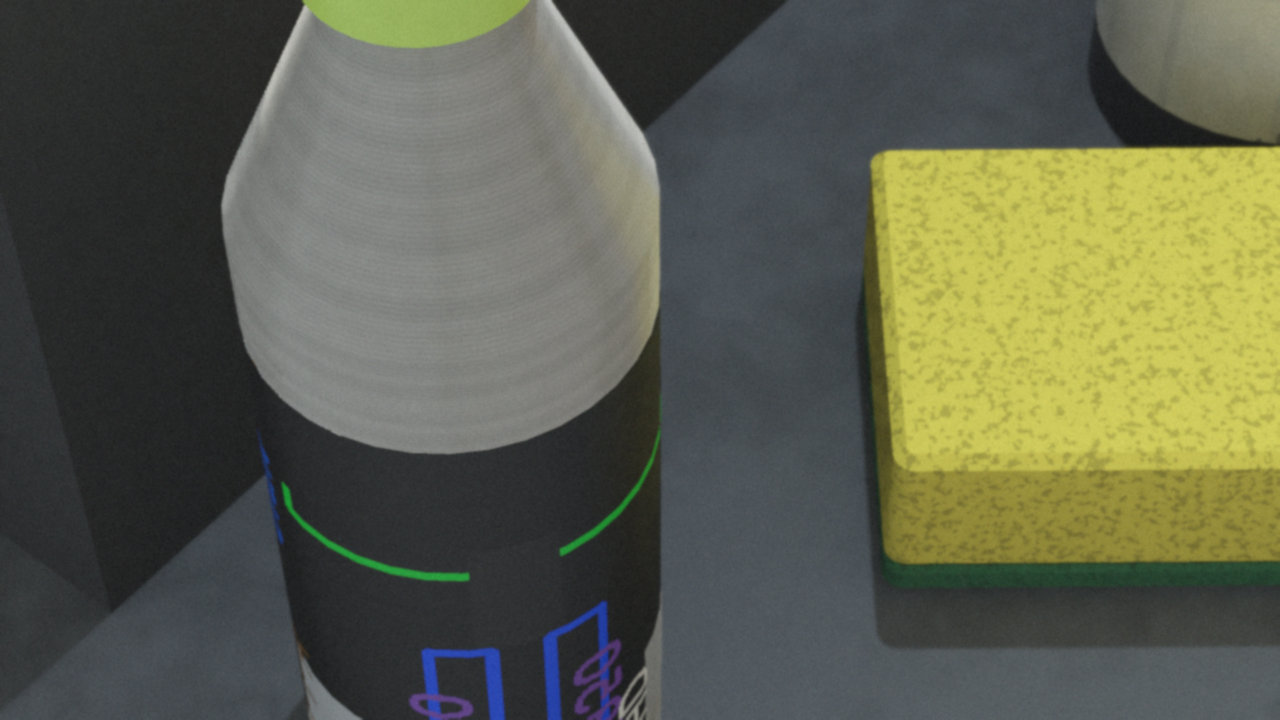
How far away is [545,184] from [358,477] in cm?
5.1

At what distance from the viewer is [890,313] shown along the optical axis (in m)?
0.469

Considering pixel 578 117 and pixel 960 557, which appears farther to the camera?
pixel 960 557

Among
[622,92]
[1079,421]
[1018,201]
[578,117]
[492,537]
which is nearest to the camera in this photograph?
[578,117]

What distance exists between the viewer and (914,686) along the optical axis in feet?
1.519

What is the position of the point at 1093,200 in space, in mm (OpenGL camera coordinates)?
(77, 27, -483)

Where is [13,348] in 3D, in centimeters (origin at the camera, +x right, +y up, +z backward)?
(-9.4, 0.2, -42.7)

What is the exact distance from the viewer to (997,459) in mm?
449

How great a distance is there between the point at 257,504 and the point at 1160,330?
155mm

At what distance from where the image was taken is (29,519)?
47.0 centimetres

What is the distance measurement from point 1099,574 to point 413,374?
16.4cm

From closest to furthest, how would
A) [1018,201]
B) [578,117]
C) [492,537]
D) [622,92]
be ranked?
[578,117]
[492,537]
[1018,201]
[622,92]

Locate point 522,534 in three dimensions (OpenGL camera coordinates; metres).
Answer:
(-0.015, -0.023, -0.376)

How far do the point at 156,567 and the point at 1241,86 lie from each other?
20.9 cm

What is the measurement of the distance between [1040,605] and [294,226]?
0.177m

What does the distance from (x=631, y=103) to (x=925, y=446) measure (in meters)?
0.113

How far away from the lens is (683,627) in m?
0.471

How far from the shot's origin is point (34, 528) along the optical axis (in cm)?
47.1

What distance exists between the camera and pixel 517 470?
366mm

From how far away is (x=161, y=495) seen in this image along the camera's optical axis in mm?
467

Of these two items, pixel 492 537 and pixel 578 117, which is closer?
pixel 578 117

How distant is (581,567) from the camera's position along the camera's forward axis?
389 millimetres
